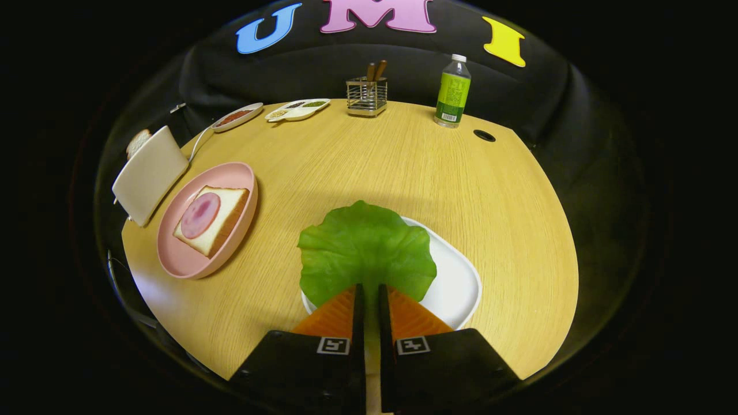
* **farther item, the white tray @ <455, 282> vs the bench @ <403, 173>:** The bench
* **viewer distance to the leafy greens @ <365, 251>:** 161 mm
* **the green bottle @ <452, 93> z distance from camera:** 278 mm
